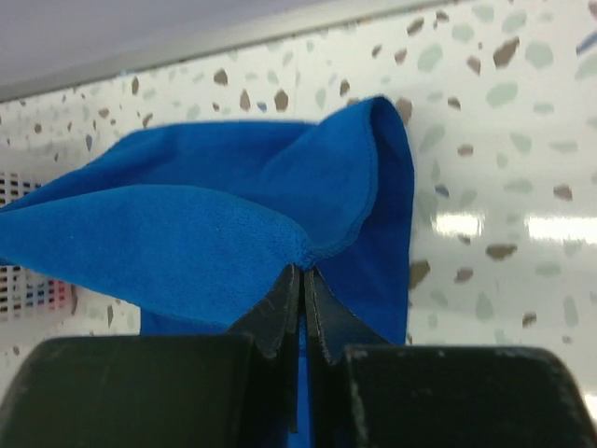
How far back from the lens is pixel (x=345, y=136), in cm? 26cm
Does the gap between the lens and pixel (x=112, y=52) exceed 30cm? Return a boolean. true
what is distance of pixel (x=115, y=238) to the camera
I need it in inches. 8in
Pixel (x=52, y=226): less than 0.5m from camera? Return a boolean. true
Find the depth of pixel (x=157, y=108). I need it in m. 0.40m
